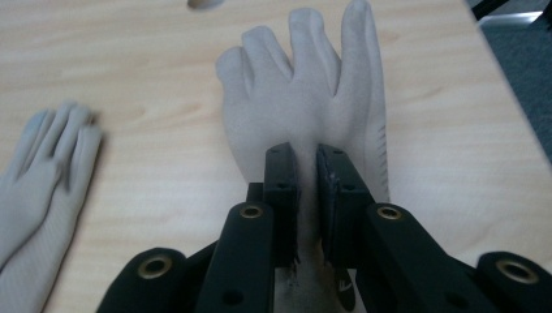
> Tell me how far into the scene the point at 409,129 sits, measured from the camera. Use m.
0.188 meters.
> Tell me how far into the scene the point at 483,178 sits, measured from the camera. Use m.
0.163 meters.
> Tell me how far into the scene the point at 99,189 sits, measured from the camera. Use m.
0.203 meters.
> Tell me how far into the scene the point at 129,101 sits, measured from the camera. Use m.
0.249 meters.
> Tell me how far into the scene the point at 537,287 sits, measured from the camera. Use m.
0.049 meters.
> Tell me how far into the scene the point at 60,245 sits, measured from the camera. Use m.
0.180 meters.
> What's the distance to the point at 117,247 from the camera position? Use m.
0.178 meters.
